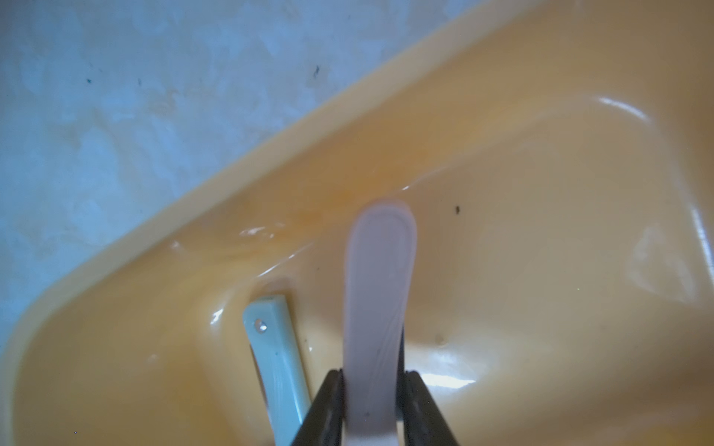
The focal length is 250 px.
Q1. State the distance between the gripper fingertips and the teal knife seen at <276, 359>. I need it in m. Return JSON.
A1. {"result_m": 0.044}

